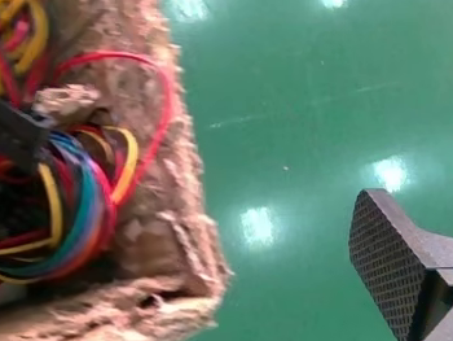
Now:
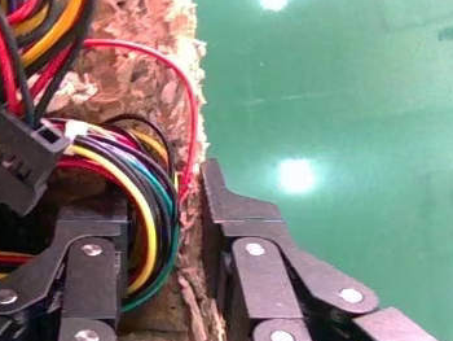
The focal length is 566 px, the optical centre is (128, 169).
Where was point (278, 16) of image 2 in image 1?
[334, 11]
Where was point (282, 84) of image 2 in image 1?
[350, 79]
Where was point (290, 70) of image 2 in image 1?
[357, 63]
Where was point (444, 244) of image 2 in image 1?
out of view
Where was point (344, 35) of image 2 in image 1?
[411, 19]
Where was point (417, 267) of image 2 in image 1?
out of view
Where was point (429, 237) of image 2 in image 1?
out of view
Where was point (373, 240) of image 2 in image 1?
out of view
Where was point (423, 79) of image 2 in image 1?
out of view
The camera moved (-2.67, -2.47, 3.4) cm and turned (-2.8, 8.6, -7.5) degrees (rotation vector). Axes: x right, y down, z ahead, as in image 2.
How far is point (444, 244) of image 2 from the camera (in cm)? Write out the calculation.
In image 1: out of view, so can't triangulate
Depth by eye ≈ 233.8 cm
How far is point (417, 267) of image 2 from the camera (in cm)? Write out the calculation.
In image 1: out of view, so can't triangulate
Depth by eye ≈ 214.8 cm
